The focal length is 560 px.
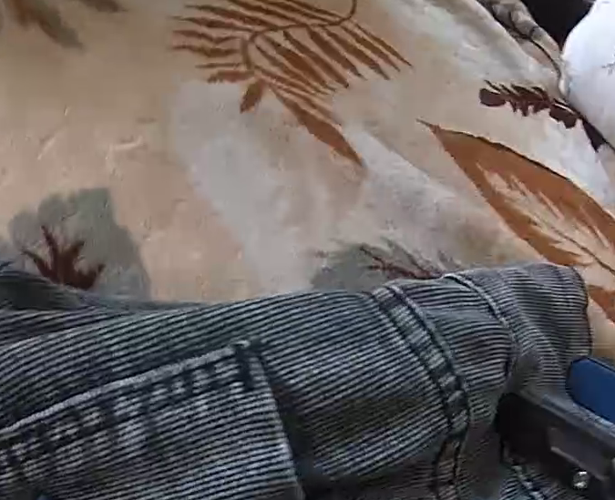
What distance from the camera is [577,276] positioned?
20.1 cm

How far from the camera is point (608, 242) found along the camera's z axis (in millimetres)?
296

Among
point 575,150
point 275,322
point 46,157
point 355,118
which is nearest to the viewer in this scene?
point 275,322

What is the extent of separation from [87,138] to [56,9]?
11.8cm

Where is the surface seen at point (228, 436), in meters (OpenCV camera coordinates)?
(-0.016, 0.039, 0.111)

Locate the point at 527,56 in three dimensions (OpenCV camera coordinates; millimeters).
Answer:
(169, -147, 380)

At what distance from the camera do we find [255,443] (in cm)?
11.1

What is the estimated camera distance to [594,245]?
287mm

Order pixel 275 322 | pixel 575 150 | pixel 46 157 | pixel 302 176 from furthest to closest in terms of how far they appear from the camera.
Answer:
pixel 575 150 > pixel 302 176 > pixel 46 157 > pixel 275 322

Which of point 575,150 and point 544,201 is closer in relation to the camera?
point 544,201

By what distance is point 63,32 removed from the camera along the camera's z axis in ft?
0.836

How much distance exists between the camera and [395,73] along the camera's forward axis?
1.051 feet

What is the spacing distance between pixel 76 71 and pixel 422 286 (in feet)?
0.600

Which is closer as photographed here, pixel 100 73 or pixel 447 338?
pixel 447 338

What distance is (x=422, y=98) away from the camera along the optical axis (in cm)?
31.1

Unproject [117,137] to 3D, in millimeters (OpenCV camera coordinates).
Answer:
(-74, -47, 213)

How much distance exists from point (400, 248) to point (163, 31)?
168 mm

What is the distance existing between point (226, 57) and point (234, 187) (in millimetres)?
96

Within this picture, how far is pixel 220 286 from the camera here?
183mm

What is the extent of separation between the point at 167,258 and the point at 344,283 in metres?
0.063

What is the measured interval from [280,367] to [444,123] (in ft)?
0.720

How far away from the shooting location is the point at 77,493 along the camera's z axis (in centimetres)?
10.0

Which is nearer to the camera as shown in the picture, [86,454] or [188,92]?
[86,454]
